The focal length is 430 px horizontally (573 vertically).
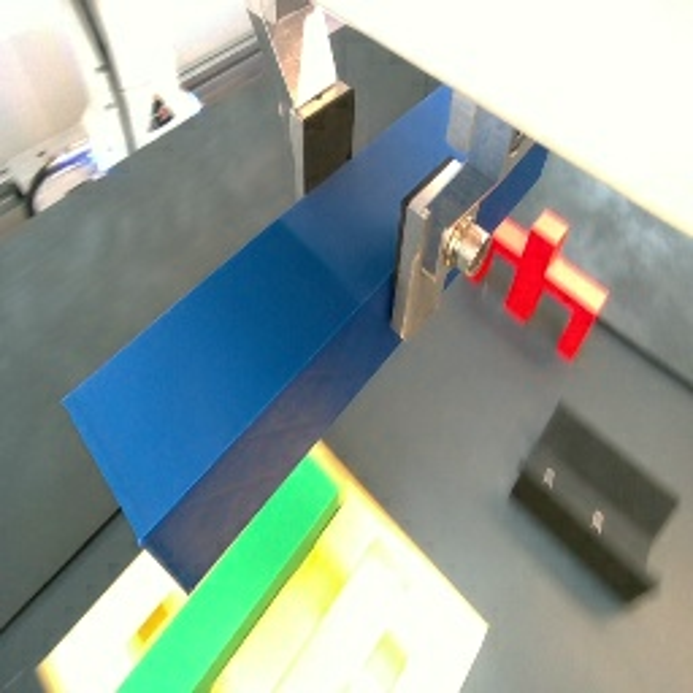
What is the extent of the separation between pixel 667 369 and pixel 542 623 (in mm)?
291

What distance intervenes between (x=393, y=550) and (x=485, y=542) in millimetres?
112

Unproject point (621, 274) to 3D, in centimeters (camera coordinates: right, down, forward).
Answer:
(34.5, -6.8, 51.2)

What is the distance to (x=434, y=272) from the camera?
129 millimetres

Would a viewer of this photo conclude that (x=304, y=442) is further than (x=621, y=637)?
No

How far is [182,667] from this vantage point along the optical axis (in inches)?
11.00

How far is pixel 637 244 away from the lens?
499mm

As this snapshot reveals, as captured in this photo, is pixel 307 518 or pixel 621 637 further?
pixel 621 637

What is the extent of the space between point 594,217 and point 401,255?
50.6cm

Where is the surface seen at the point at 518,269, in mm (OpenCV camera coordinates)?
(214, -71, 502)

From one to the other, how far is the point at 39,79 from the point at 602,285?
93.1 centimetres

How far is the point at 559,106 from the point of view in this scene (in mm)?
62

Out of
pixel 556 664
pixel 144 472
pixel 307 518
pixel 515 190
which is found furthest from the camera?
pixel 556 664

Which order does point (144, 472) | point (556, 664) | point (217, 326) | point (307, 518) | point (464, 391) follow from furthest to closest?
point (464, 391), point (556, 664), point (307, 518), point (217, 326), point (144, 472)

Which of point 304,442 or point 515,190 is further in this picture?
point 515,190

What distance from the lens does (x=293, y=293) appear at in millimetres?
136

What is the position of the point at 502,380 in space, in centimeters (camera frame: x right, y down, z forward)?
(18.9, 2.7, 48.9)

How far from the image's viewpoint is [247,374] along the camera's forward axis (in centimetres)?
12.1

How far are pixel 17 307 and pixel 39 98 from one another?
55.9 centimetres

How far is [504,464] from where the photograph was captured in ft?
1.442

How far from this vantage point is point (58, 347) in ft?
1.235

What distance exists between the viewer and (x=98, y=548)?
394 mm

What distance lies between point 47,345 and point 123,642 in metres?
0.203
